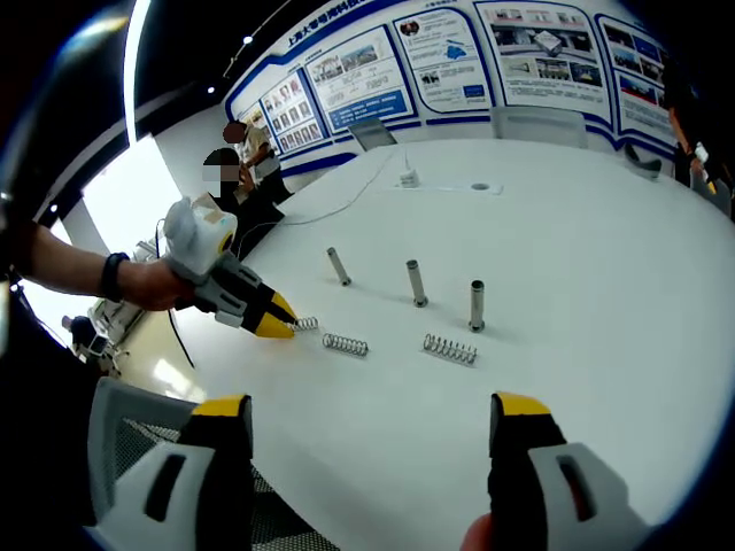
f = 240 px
Prompt: distance from camera to point (x=426, y=301)?
(A) 54.4 cm
(B) 26.7 cm
(C) 6.4 cm
(D) 13.1 cm
Response: B

Prompt: Tell me which of point (x=425, y=145) and point (x=467, y=309) is more distant from the lens.
(A) point (x=467, y=309)
(B) point (x=425, y=145)
Response: B

Prompt: Is point (x=364, y=444) in excess of 30 cm from the lens?
(A) Yes
(B) No
Response: B

Prompt: Depth of point (x=532, y=371) from the viewer?
(A) 16.8 cm
(B) 24.9 cm
(C) 37.0 cm
(D) 54.8 cm
Response: A

Prompt: Need the farther of point (x=351, y=88) and point (x=466, y=442) from the camera.
(A) point (x=466, y=442)
(B) point (x=351, y=88)
Response: B

